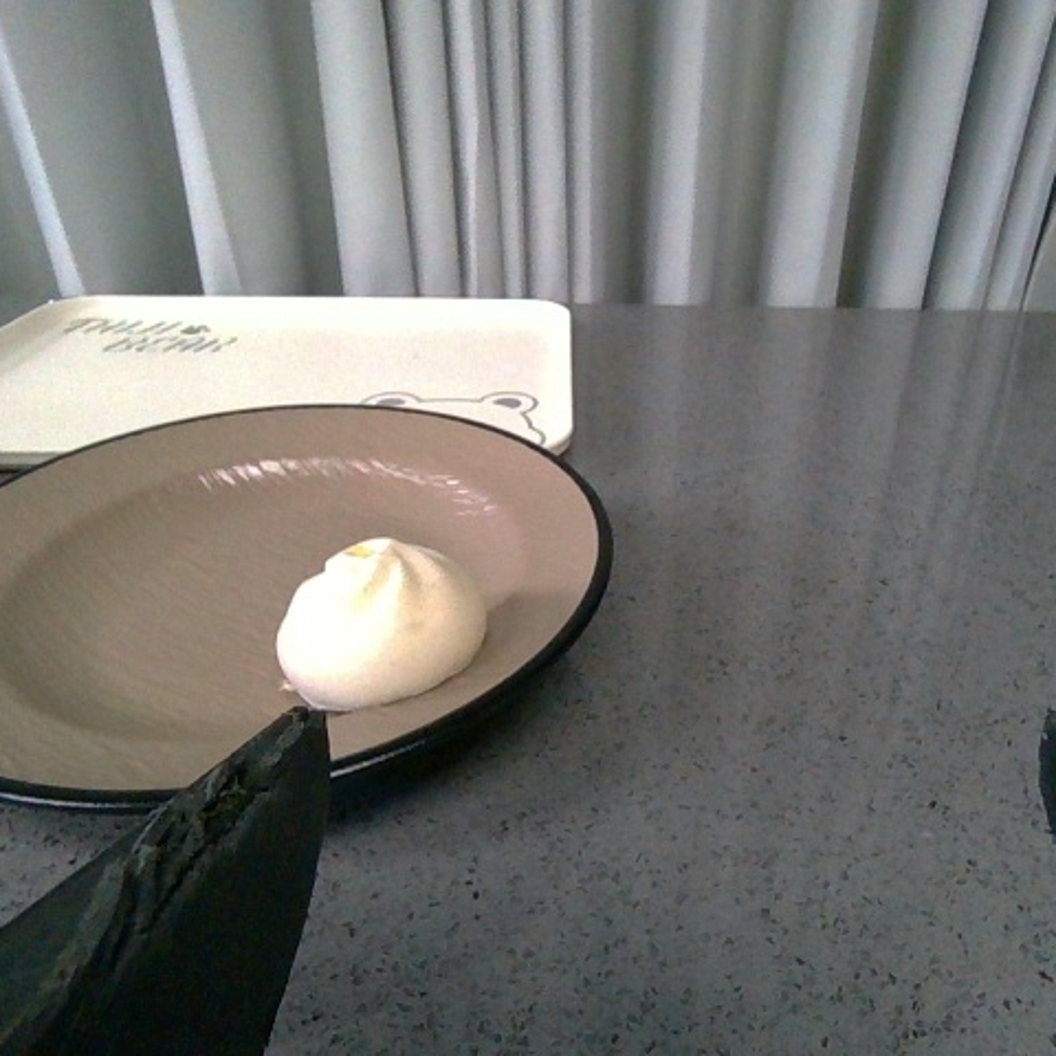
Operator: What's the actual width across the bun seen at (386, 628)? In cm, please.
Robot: Probably around 6.0cm.
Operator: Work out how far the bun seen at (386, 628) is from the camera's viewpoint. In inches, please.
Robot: Looks like 9.1in.
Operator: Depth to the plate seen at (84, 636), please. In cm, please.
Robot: The plate seen at (84, 636) sits about 28.3cm away.
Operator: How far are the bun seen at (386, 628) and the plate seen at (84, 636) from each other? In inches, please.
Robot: It comes to 4.8in.
